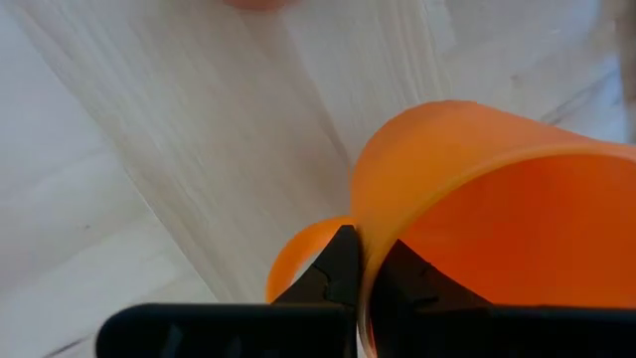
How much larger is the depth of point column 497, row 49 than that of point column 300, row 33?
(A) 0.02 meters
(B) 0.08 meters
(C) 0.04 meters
B
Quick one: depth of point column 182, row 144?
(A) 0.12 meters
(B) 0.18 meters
B
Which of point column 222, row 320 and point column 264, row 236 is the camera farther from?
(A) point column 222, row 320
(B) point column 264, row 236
B
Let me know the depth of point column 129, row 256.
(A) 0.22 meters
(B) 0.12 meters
A
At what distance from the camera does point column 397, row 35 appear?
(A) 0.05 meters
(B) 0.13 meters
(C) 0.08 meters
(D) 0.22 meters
D
